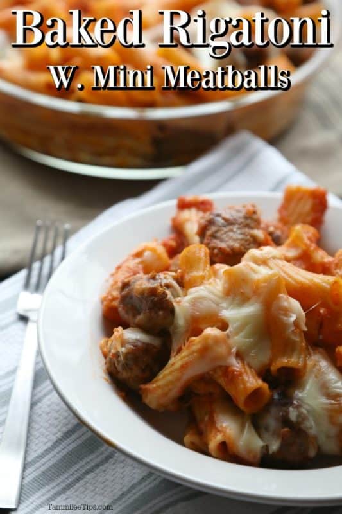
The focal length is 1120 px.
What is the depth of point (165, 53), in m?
0.69
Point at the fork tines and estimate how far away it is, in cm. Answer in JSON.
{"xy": [45, 253], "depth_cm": 62.0}
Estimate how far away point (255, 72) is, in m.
0.70
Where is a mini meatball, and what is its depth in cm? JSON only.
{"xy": [232, 233], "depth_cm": 52.1}
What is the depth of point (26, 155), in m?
0.71
